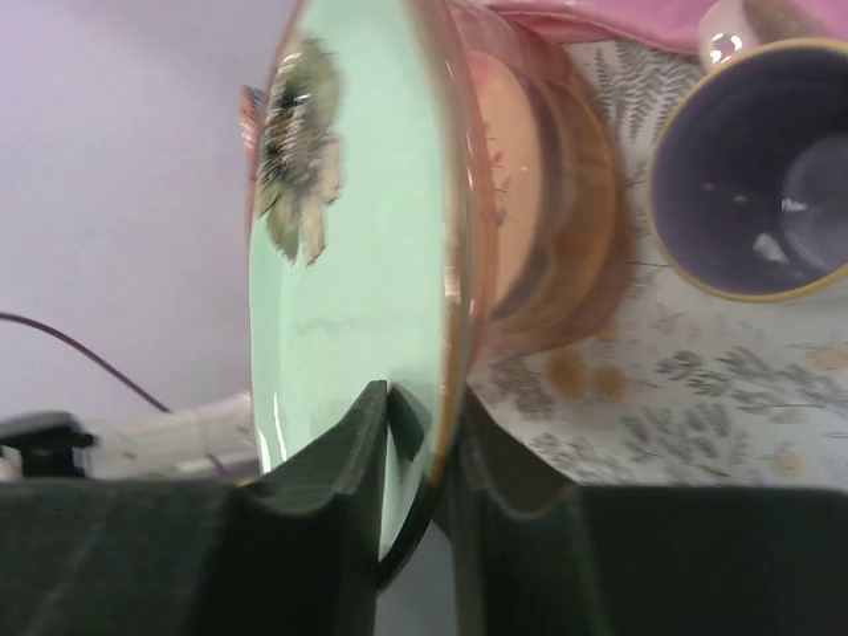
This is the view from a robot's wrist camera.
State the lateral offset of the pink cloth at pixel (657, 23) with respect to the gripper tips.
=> right 133 mm
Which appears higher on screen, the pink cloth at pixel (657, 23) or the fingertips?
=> the pink cloth at pixel (657, 23)
